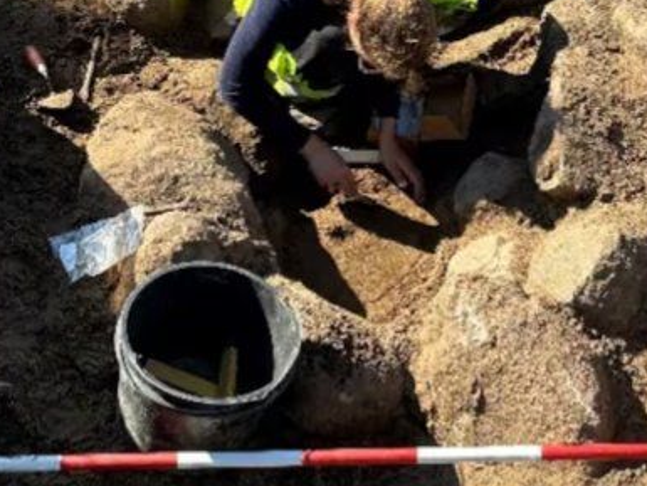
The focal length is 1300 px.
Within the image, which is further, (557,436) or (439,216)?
(439,216)

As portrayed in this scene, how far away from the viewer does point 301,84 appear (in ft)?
12.5

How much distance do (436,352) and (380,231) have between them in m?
0.69

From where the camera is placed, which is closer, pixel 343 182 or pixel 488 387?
pixel 488 387

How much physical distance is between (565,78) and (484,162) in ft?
1.15

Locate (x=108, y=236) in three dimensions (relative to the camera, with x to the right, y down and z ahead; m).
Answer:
(-0.55, -0.02, 3.36)

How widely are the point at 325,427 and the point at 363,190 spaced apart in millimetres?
1026

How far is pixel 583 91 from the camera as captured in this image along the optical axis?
137 inches

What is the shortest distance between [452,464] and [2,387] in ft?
3.55

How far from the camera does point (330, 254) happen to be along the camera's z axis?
378 centimetres

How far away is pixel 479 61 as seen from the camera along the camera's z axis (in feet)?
13.5

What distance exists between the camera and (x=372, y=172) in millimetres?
3947

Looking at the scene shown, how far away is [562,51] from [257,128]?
891 millimetres

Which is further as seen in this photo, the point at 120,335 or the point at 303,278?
the point at 303,278

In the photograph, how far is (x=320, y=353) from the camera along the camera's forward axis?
10.1 feet

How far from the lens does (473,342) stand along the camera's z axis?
3.15 meters

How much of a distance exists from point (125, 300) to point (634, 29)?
5.17ft

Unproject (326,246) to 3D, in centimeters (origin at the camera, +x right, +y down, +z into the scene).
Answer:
(1, 1, 380)

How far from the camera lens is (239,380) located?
321 centimetres

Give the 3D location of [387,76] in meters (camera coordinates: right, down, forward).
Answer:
(0.17, -0.43, 3.37)

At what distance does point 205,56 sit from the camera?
413cm
